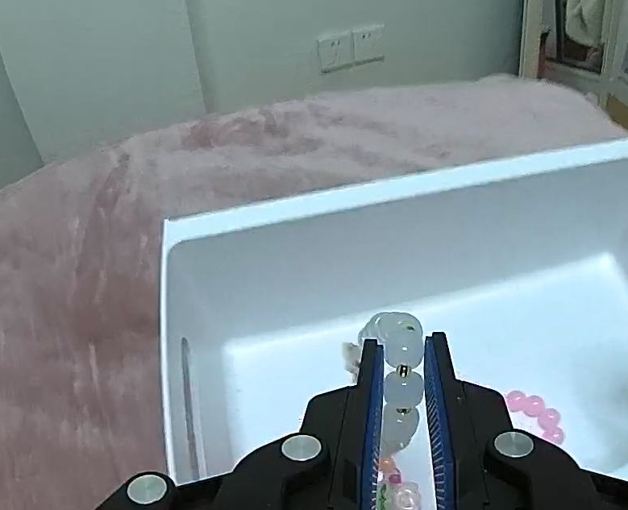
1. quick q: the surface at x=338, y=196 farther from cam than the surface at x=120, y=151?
no
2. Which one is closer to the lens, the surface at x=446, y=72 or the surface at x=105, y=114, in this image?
The surface at x=105, y=114 is the nearer one.
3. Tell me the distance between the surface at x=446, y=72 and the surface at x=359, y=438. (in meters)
The distance is about 1.353 metres.
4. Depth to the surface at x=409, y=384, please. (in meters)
About 0.114 metres.
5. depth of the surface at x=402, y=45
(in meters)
Estimated at 1.176 metres.
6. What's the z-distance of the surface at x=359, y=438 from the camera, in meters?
Roughly 0.081 metres.
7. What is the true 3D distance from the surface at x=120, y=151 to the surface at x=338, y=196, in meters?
0.292 metres or so.
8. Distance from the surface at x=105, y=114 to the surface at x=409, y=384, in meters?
Around 0.981 metres, point to point.
